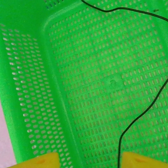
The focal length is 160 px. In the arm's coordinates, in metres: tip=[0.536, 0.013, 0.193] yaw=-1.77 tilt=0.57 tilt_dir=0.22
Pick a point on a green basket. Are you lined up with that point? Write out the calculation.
Green basket: at (19, 82)
Going straight down, the gripper lands at: (116, 127)
Error right in the image ≈ -0.124 m
Error up in the image ≈ 0.067 m
Image right, in the arm's axes = (cos(yaw), sin(yaw)) = (cos(-1.77), sin(-1.77)) = (-0.198, -0.980)
Image up, in the arm's axes = (-sin(yaw), cos(yaw)) = (0.980, -0.198)
Move = error right · image right + error up · image up = -0.124 · (-0.198, -0.980) + 0.067 · (0.980, -0.198) = (0.090, 0.108) m
Target = tip + move = (0.536, 0.013) + (0.090, 0.108) = (0.626, 0.121) m
Length of the move = √(0.090² + 0.108²) = 0.141 m
Lined up (within 0.02 m)? 0.141 ≥ 0.02, so no
